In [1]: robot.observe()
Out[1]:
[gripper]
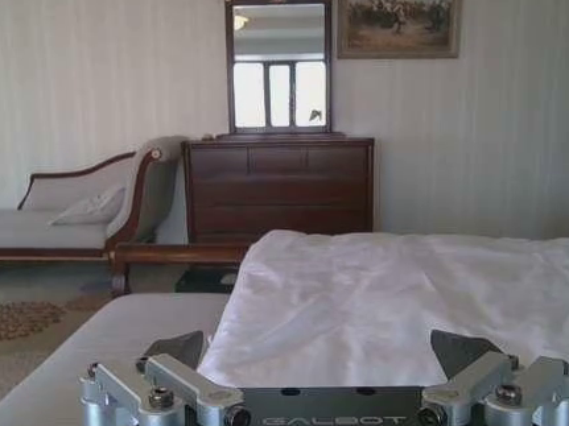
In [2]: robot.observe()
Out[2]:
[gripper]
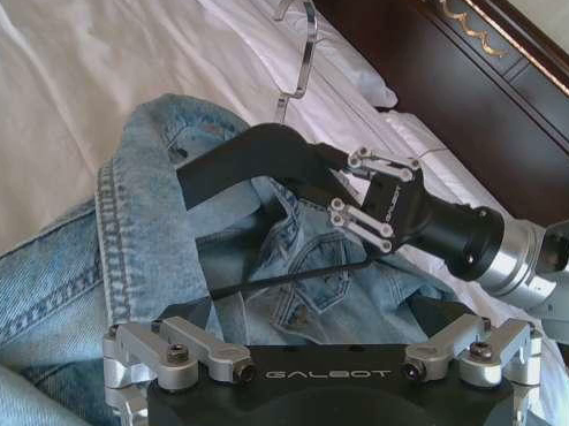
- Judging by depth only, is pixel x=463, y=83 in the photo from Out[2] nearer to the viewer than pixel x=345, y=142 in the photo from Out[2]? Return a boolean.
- false
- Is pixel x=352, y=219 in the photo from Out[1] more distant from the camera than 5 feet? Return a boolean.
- true
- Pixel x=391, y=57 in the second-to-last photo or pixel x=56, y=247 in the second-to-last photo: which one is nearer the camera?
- pixel x=56, y=247 in the second-to-last photo
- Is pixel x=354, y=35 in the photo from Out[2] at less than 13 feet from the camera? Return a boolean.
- true
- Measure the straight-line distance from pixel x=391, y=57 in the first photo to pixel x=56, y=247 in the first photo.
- 8.1 feet
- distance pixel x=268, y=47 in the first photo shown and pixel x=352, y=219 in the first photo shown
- 4.3 feet
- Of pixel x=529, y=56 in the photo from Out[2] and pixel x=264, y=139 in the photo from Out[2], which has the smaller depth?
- pixel x=264, y=139 in the photo from Out[2]
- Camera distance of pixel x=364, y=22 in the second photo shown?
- 6.5 feet
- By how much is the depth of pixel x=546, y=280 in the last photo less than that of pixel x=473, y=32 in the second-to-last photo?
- 10.3 feet
